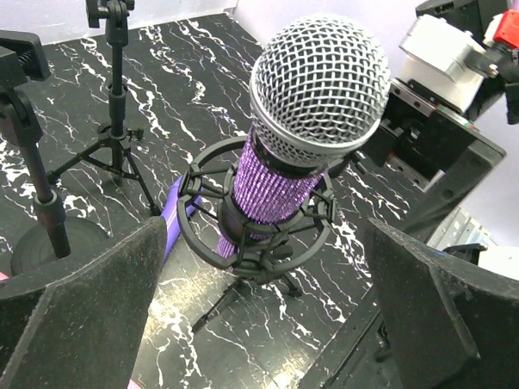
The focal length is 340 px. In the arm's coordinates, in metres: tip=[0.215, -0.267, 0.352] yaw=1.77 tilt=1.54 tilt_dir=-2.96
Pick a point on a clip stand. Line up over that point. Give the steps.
Clip stand: pixel (58, 234)
Spot straight below the gripper: (168, 364)
Error right in the picture ≈ -0.143 m
Error up in the picture ≈ 0.099 m
Picture right, in the arm's axes = (cos(yaw), sin(yaw)) = (cos(1.77), sin(1.77)) = (-0.198, 0.980)
Picture up, in the arm's axes = (-sin(yaw), cos(yaw)) = (-0.980, -0.198)
Move = error right × picture right + error up × picture up = -0.143 × (-0.198, 0.980) + 0.099 × (-0.980, -0.198) = (-0.069, -0.160) m
Target = tip + move = (0.215, -0.267) + (-0.069, -0.160) = (0.146, -0.427) m
Length of the move = √((-0.069)² + (-0.160)²) = 0.174 m
Lined up before moving (within 0.02 m)? 0.174 ≥ 0.02, so no
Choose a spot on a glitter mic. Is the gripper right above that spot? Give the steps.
Glitter mic: pixel (320, 78)
Spot straight below the gripper: (168, 364)
Error right in the picture ≈ -0.003 m
Error up in the picture ≈ 0.021 m
Picture right, in the arm's axes = (cos(yaw), sin(yaw)) = (cos(1.77), sin(1.77)) = (-0.198, 0.980)
Picture up, in the arm's axes = (-sin(yaw), cos(yaw)) = (-0.980, -0.198)
Move = error right × picture right + error up × picture up = -0.003 × (-0.198, 0.980) + 0.021 × (-0.980, -0.198) = (-0.020, -0.007) m
Target = tip + move = (0.215, -0.267) + (-0.020, -0.007) = (0.195, -0.274) m
Length of the move = √((-0.020)² + (-0.007)²) = 0.021 m
Lined up (within 0.02 m)? 0.021 ≥ 0.02, so no
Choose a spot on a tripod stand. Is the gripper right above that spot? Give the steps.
Tripod stand: pixel (108, 3)
Spot straight below the gripper: (168, 364)
Error right in the picture ≈ -0.134 m
Error up in the picture ≈ 0.244 m
Picture right, in the arm's axes = (cos(yaw), sin(yaw)) = (cos(1.77), sin(1.77)) = (-0.198, 0.980)
Picture up, in the arm's axes = (-sin(yaw), cos(yaw)) = (-0.980, -0.198)
Move = error right × picture right + error up × picture up = -0.134 × (-0.198, 0.980) + 0.244 × (-0.980, -0.198) = (-0.213, -0.180) m
Target = tip + move = (0.215, -0.267) + (-0.213, -0.180) = (0.002, -0.447) m
Length of the move = √((-0.213)² + (-0.180)²) = 0.279 m
Lined up (within 0.02 m)? 0.279 ≥ 0.02, so no
